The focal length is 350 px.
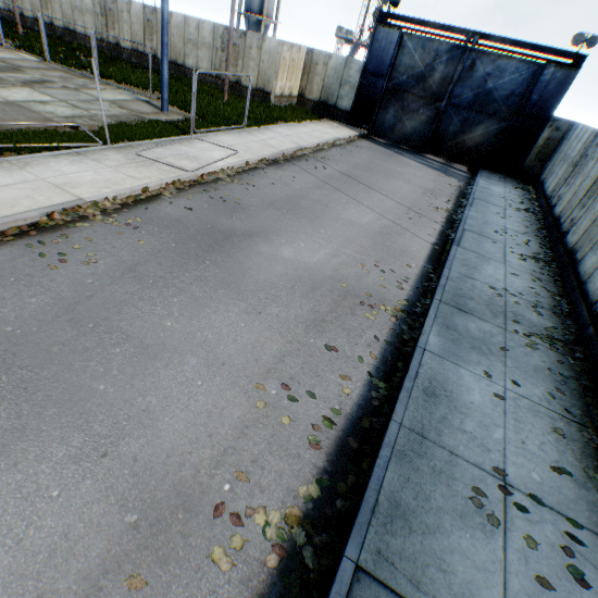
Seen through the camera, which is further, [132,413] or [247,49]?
[247,49]

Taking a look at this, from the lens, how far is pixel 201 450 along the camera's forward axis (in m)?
3.93

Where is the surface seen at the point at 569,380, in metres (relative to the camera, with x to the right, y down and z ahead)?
(4.81, 1.46, 6.45)

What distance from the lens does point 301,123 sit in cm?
2126

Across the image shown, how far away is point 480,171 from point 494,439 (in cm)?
2063

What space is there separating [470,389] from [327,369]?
2.27 meters

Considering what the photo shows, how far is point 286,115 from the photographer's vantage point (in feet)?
68.8

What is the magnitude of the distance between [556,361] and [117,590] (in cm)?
760

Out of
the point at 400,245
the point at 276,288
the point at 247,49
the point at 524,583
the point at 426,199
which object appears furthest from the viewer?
the point at 247,49

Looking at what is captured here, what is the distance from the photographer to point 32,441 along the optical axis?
3534mm

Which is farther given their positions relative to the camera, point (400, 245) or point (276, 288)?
point (400, 245)

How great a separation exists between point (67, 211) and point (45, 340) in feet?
12.9

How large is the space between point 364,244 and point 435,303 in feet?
9.50

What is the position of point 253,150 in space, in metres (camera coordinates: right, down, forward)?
(-1.85, -5.92, 14.04)

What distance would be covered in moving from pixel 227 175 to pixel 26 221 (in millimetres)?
6335

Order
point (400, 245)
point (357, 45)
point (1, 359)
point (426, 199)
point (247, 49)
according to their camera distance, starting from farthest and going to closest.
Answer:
point (357, 45) → point (247, 49) → point (426, 199) → point (400, 245) → point (1, 359)

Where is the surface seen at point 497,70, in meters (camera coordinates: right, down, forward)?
(10.86, -12.58, 20.21)

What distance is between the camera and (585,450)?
16.9 feet

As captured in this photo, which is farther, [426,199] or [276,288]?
[426,199]

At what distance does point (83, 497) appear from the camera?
128 inches

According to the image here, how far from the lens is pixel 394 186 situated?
15.2 metres

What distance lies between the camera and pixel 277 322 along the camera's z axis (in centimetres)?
611

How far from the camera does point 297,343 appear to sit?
580 cm
